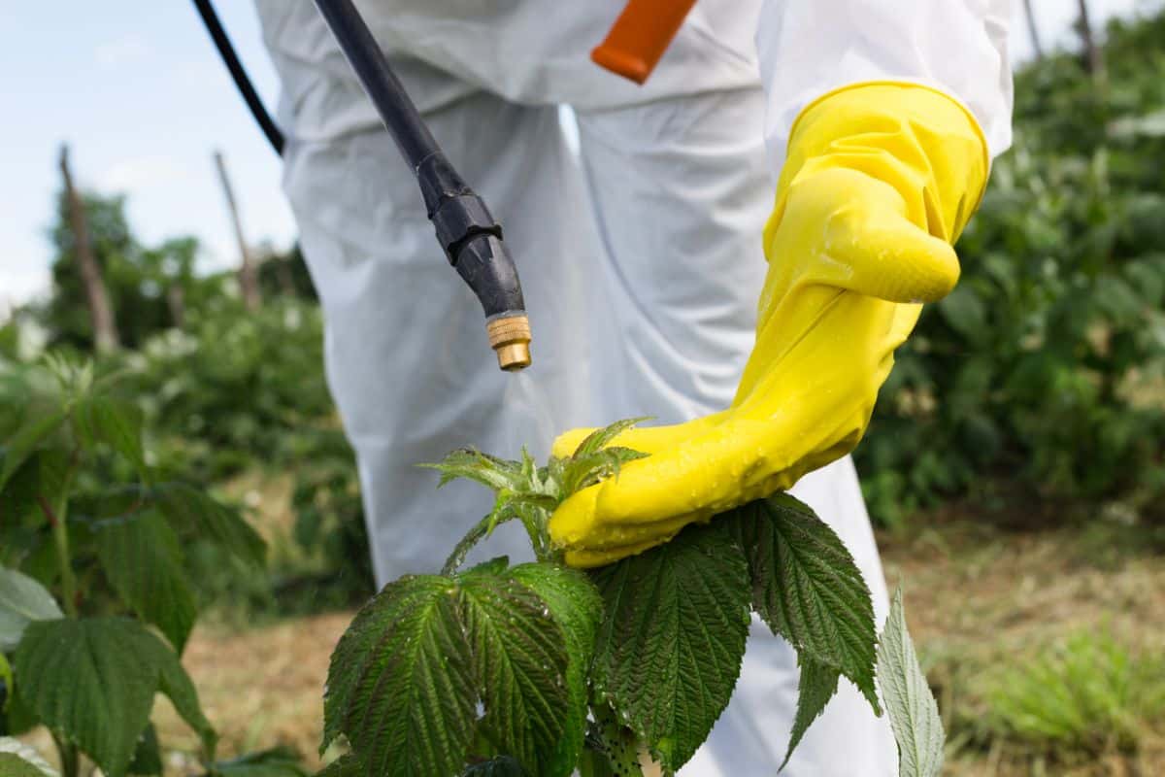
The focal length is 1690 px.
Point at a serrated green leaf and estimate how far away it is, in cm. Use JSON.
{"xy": [674, 637], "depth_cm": 82.5}
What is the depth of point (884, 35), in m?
0.998
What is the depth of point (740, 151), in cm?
127.6
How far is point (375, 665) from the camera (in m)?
0.782
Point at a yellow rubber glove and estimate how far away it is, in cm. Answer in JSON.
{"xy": [809, 317], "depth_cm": 92.1}
